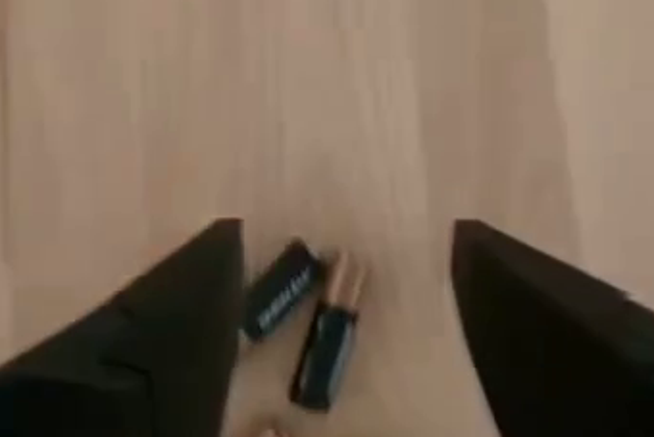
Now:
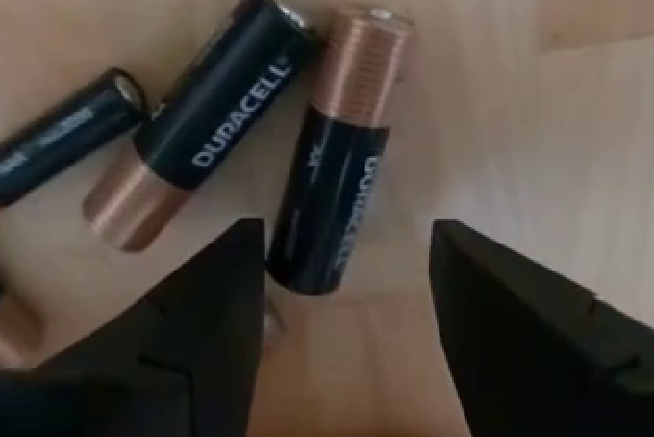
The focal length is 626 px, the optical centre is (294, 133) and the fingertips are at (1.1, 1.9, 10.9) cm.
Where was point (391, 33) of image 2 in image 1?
[362, 259]
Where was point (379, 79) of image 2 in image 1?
[353, 286]
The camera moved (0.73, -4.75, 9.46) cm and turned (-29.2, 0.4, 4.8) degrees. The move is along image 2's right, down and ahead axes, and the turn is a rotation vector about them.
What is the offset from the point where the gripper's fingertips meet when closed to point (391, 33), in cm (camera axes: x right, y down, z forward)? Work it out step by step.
Same point in image 1: (362, 259)
Lens distortion: small
With the camera's turn undone = (362, 259) rotated by (29.2, -0.4, -4.8) degrees = (356, -74)
Parallax in y = -74 - 33 = -107 px
Pixels from centre = -74 - 133 = -207 px
Depth = (focal length × move down - pixels from centre × move ahead) / parallax = (626 × (-4.75) - (-207) × 9.46) / (-107) = (-2973.5 - (-1958.22)) / (-107) = -1015.28 / (-107) = 9.5 cm
Right of the camera = (x - centre x) × depth / focal length = (391 - 294) × 9.5 / 626 = 1.5 cm
Down from the camera = (y - centre y) × depth / focal length = (33 - 133) × 9.5 / 626 = -1.5 cm
Offset = (right, down, depth) - fingertips = (1.5, -1.5, 9.5) - (1.1, 1.9, 10.9) = (0.4, -3.4, -1.4) cm
Is that point where the fingertips would close? no
